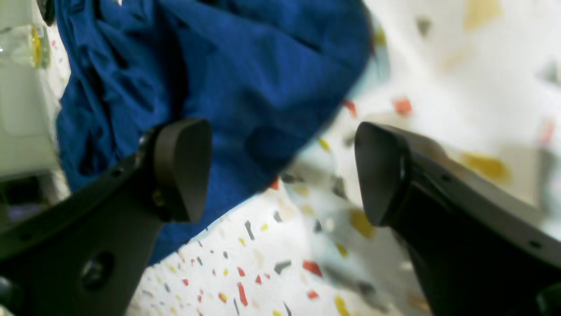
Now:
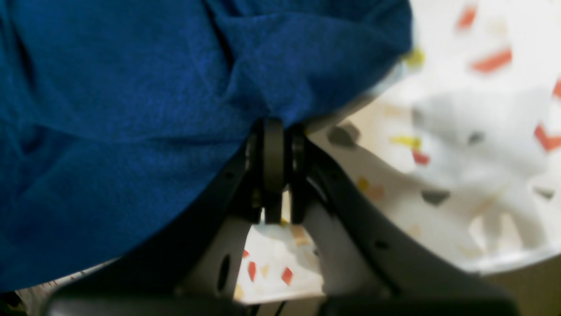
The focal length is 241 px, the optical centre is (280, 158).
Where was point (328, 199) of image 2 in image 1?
on the gripper
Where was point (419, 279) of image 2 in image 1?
on the gripper
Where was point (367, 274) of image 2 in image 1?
on the gripper
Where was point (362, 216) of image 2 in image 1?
on the gripper
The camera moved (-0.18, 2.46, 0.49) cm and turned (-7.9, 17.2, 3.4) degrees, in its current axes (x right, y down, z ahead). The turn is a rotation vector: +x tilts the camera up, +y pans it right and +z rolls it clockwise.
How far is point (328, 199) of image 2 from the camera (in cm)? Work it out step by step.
Match in image 1: it moves with the camera, so can't triangulate
Estimated depth: about 7.4 cm
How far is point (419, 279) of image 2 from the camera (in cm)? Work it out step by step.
Match in image 1: it moves with the camera, so can't triangulate
Estimated depth: about 4.9 cm
